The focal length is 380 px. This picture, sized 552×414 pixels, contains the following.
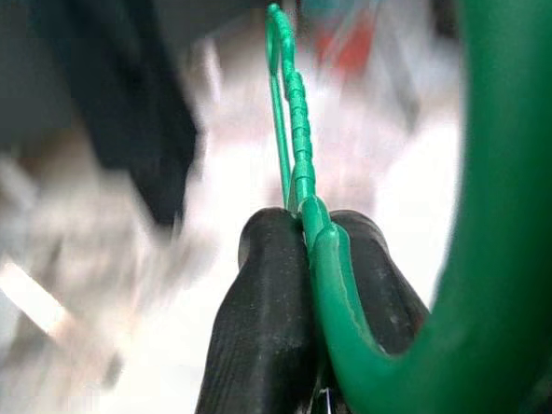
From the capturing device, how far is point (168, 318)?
2.987ft

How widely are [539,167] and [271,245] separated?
4.5 cm

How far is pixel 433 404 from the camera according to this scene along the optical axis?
6.0 centimetres

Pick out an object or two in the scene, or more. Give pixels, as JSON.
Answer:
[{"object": "green hanger", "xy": [296, 146]}]

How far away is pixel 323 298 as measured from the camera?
6.3 cm

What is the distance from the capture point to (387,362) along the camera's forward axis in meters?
0.07

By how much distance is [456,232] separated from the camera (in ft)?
0.21

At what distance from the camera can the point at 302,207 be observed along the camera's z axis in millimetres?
90

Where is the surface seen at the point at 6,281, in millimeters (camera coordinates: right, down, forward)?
(-525, 144, 743)

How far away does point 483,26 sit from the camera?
0.05 meters

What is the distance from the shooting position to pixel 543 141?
0.05m

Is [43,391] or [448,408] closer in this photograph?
[448,408]

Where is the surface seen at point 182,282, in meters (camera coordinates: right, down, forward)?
(-0.236, 0.191, 0.960)

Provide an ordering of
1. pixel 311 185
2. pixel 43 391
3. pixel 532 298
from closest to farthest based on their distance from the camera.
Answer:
1. pixel 532 298
2. pixel 311 185
3. pixel 43 391

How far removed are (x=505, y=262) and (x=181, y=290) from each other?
37.67 inches

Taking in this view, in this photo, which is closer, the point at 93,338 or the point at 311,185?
the point at 311,185
